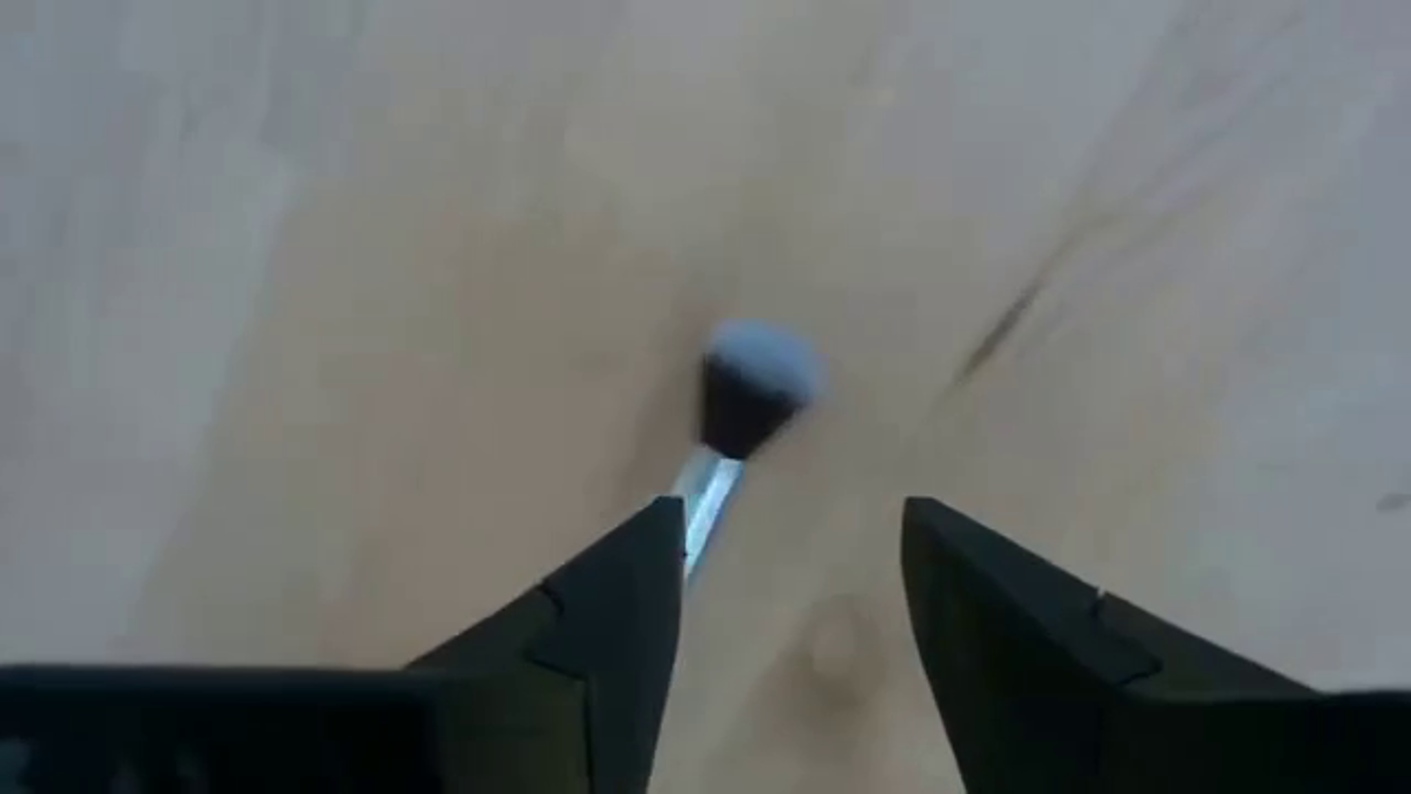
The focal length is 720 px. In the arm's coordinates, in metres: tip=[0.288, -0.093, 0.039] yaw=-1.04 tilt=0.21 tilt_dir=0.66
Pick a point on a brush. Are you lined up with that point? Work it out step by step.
Brush: pixel (739, 420)
Going straight down, the gripper lands at: (766, 465)
Gap right in the picture ≈ -0.006 m
Gap up in the picture ≈ 0.010 m
Picture right, in the arm's axes = (cos(yaw), sin(yaw)) = (cos(-1.04), sin(-1.04)) = (0.506, -0.862)
Picture up, in the arm's axes = (-sin(yaw), cos(yaw)) = (0.862, 0.506)
Move = gap right × picture right + gap up × picture up = -0.006 × (0.506, -0.862) + 0.010 × (0.862, 0.506) = (0.006, 0.010) m
New position = tip + move = (0.288, -0.093) + (0.006, 0.010) = (0.294, -0.083) m
Distance to move = √(0.006² + 0.010²) = 0.012 m
Lined up (within 0.02 m)? 0.012 < 0.02, so yes
